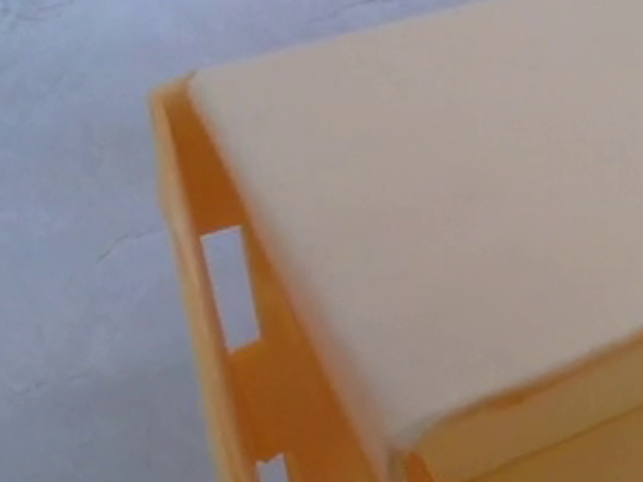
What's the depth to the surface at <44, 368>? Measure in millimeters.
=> 161 millimeters
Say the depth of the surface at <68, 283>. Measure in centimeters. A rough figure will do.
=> 17 centimeters
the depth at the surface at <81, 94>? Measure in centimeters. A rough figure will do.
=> 19 centimeters
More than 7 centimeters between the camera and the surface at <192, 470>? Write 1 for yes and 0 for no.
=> 1
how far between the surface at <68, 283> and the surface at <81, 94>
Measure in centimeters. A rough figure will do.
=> 5 centimeters
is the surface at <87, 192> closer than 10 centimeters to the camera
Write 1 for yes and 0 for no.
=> 0
